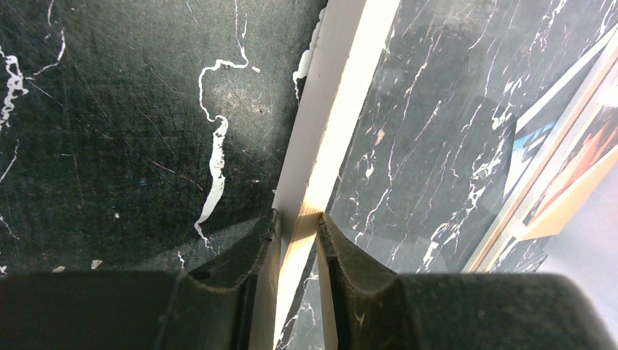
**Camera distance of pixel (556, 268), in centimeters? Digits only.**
71.6

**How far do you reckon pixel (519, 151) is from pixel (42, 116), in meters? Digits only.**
0.350

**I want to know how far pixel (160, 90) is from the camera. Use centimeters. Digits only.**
10.0

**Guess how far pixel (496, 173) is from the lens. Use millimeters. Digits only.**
298

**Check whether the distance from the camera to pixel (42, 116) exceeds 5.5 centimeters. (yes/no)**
Yes

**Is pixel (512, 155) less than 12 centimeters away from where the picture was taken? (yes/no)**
No

